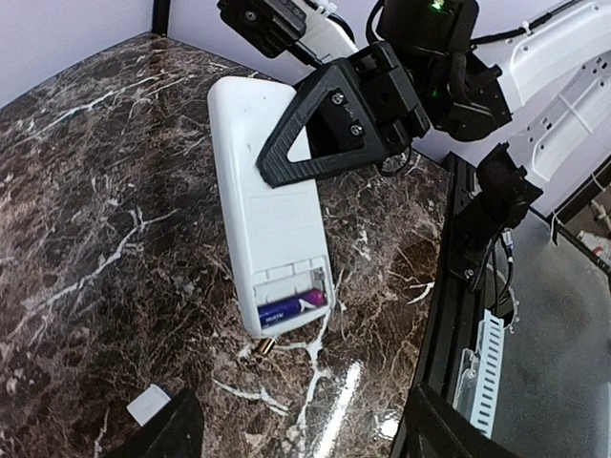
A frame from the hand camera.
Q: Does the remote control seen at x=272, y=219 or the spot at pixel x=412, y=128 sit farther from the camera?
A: The spot at pixel x=412, y=128.
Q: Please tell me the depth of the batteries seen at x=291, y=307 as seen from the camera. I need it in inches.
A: 6.3 inches.
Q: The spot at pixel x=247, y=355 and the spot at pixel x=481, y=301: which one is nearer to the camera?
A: The spot at pixel x=247, y=355.
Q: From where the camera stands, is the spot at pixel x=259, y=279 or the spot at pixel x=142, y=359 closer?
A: The spot at pixel x=259, y=279.
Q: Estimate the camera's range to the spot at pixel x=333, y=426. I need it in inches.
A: 10.2 inches.
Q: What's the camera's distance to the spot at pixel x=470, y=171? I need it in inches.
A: 23.0 inches.
